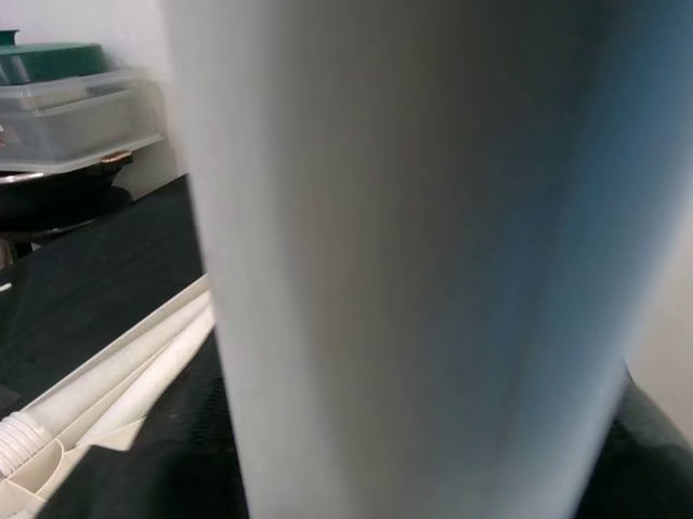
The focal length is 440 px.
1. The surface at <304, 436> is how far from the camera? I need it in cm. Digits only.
6.8
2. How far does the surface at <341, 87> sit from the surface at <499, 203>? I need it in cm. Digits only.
2.3
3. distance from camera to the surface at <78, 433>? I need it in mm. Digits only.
354
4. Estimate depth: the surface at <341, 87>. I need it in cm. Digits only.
5.0
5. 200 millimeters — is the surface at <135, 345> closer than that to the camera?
No
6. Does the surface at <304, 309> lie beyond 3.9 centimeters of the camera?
Yes
